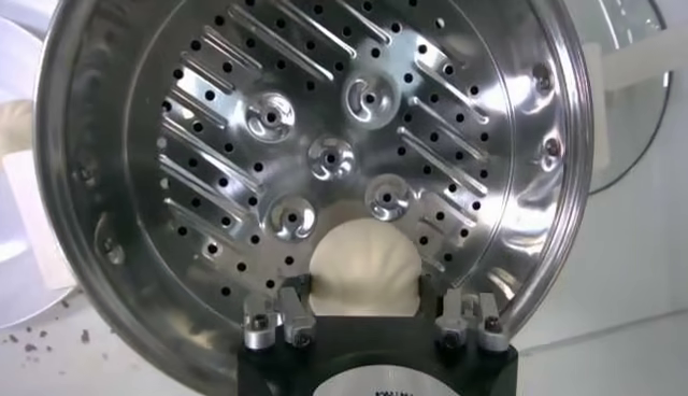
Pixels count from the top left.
dist the surface at [49, 33] to the surface at [647, 278] (inches): 27
the surface at [49, 33] depth estimate (inches): 6
viewer distance to the surface at [572, 23] (inches): 8
camera range to the surface at [276, 179] (inches): 10
the surface at [647, 278] camera distance (inches): 20
the surface at [130, 81] distance to camera (inches): 9
depth at the surface at [46, 177] (inches): 7
